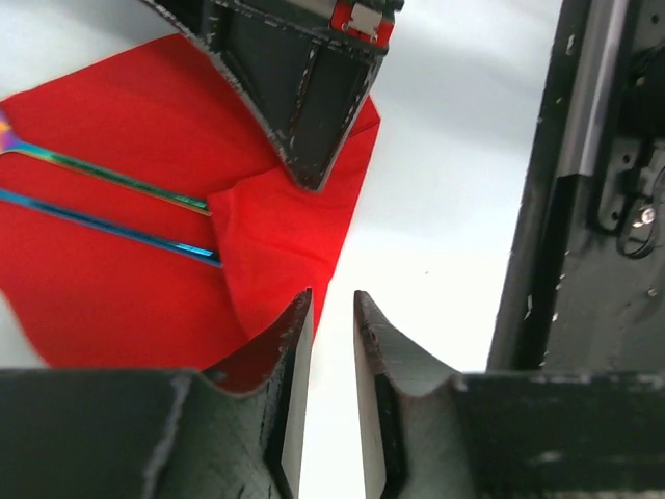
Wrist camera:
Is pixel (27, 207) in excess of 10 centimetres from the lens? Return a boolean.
true

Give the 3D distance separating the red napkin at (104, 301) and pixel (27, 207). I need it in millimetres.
I get 54 millimetres.

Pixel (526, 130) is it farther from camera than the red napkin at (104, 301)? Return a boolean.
true

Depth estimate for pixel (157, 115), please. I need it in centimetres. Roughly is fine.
Around 20 centimetres.

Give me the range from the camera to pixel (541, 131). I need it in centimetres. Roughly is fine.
It's about 27 centimetres away.

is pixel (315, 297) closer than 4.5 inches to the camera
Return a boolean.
false

